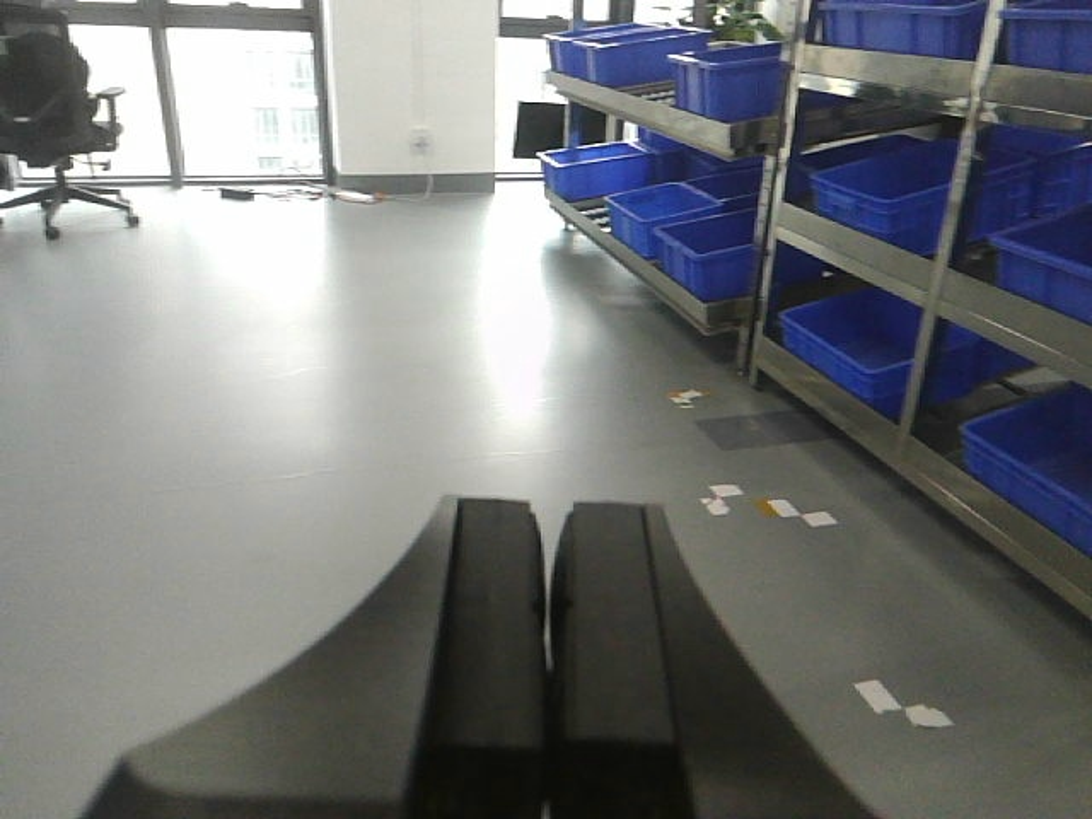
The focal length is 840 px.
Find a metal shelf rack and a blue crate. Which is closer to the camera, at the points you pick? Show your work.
Metal shelf rack: pixel (980, 92), depth ~ 155.0 cm
Blue crate: pixel (635, 229), depth ~ 297.2 cm
Depths: 155.0 < 297.2
Closer to the camera: metal shelf rack
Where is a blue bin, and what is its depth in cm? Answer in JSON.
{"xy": [1045, 268], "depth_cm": 153.6}
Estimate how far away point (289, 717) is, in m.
0.068
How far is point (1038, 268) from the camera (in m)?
1.548
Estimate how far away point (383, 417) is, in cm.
227.0
